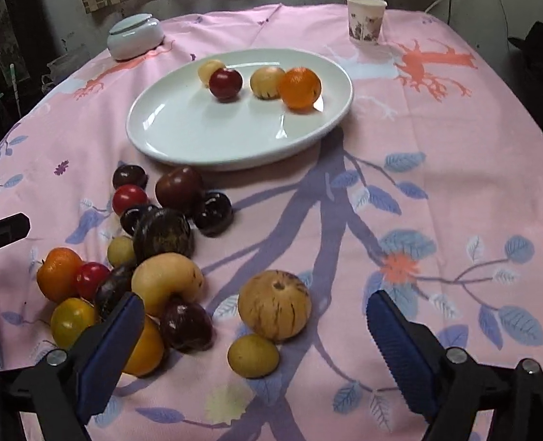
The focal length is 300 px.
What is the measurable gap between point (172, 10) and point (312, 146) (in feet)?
4.161

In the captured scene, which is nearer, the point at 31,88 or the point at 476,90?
the point at 476,90

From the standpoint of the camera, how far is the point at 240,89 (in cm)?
32.7

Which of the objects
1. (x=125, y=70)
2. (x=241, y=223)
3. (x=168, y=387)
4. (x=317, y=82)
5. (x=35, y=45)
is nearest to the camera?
(x=168, y=387)

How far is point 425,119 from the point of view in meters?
0.279

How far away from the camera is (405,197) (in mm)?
224

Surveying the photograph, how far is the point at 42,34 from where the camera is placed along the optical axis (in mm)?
1060

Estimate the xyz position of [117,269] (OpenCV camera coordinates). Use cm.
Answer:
(-10.0, 3.3, 17.5)

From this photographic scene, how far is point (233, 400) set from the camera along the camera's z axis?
5.79 inches

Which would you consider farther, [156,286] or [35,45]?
[35,45]

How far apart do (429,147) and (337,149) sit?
3.69 inches

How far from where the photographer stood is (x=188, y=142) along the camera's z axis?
29.5 cm

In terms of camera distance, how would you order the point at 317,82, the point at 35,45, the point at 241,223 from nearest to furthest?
the point at 241,223
the point at 317,82
the point at 35,45

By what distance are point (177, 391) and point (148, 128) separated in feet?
0.908

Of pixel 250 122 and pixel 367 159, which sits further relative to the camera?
pixel 250 122

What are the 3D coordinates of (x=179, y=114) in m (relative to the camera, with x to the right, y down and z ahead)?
(-0.111, -0.129, 0.334)

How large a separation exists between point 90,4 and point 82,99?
1.086m

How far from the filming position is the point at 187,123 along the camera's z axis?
0.319 meters

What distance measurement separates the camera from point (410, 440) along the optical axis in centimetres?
11.4

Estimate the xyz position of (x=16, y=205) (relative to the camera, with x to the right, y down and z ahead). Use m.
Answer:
(-0.331, -0.017, 0.282)

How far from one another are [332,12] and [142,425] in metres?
0.778

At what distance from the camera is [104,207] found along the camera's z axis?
0.841 ft

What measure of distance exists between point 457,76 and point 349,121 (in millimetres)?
215
